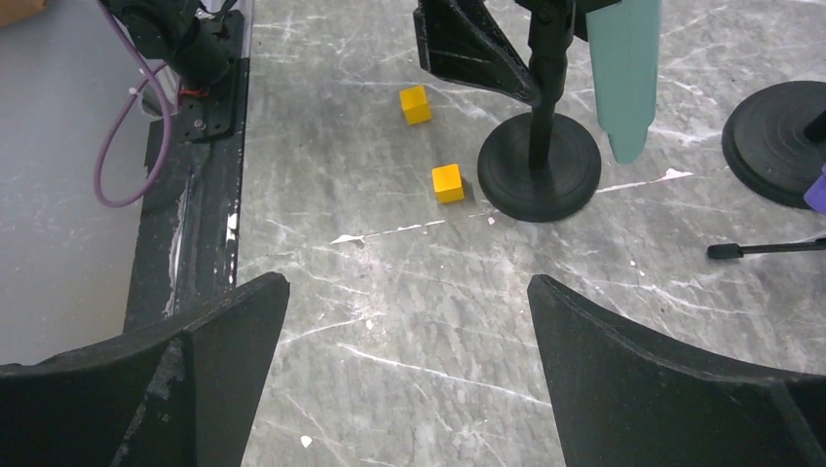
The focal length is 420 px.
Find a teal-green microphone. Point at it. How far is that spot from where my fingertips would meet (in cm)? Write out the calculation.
Where the fingertips would meet: at (404, 284), depth ≈ 14.9 cm
Teal-green microphone: at (623, 24), depth ≈ 19.9 cm
Forward = object depth - fingertip depth = 19.9 - 14.9 = 5.0 cm
Right of the fingertips ≈ 10.2 cm
Down from the fingertips ≈ -11.7 cm
Distance = sqrt(forward^2 + right^2 + down^2) = sqrt(5.0^2 + 10.2^2 + (-11.7)^2) = 16.3 cm
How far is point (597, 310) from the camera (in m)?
0.107
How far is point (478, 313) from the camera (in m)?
0.355
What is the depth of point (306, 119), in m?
0.475
